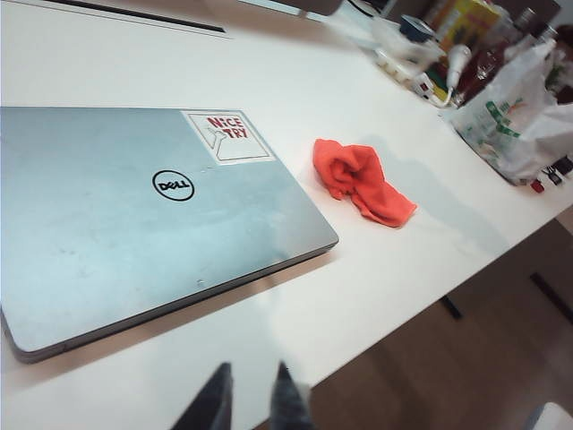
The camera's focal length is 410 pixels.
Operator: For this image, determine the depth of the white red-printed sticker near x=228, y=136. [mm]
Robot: 501 millimeters
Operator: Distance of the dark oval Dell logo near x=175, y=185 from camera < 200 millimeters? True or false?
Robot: false
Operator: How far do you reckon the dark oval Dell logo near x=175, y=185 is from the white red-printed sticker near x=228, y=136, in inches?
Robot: 5.0 inches
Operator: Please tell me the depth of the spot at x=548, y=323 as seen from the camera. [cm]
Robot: 224.4 centimeters
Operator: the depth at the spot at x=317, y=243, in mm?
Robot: 450 millimeters
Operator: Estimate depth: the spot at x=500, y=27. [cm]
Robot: 113.8 centimeters
